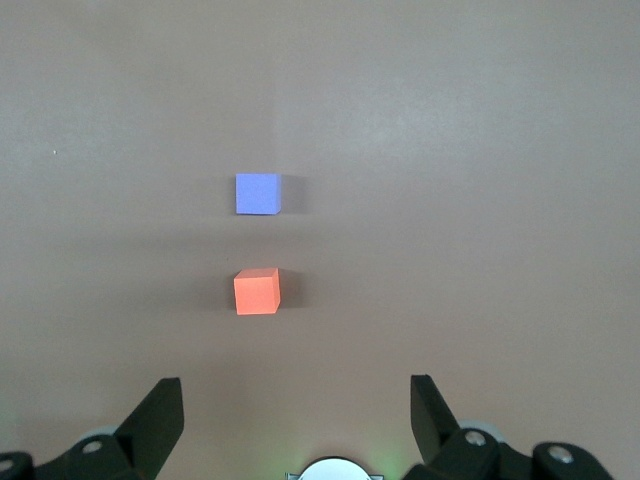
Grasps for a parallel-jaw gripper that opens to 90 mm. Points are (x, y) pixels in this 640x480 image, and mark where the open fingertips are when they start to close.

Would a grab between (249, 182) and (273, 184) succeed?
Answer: No

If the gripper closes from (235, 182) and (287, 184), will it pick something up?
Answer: Yes

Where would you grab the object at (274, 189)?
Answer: [[235, 192], [287, 193]]

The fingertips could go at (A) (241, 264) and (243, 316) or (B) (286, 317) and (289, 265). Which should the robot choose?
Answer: A

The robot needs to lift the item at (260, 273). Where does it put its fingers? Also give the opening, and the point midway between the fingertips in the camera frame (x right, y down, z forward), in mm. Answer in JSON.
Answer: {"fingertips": [[256, 264], [257, 315]], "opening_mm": 87, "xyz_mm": [-109, 81, 643]}

